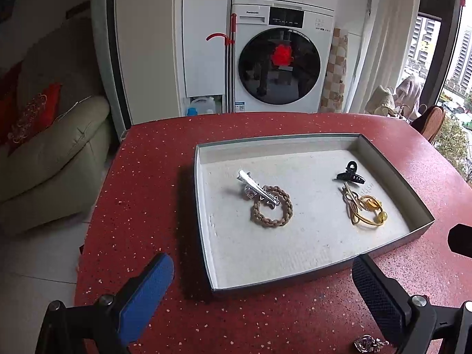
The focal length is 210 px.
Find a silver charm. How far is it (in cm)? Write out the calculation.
Position in the image: (252, 189)
Endpoints: (238, 175), (274, 207)
Size in the image = sqrt((274 - 238)**2 + (207 - 175)**2) = 48 px
Physical size ~ 6.1 cm
Depth = focal length * physical size / size in the image = 210 * 6.1 / 48 = 26.7 cm
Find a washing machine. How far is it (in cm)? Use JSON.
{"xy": [281, 39], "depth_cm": 96.7}
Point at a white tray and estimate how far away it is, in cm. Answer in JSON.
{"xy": [245, 253], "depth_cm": 22.0}
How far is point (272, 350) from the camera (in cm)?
15.4
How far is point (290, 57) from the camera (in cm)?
105.6
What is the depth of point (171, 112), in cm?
90.0
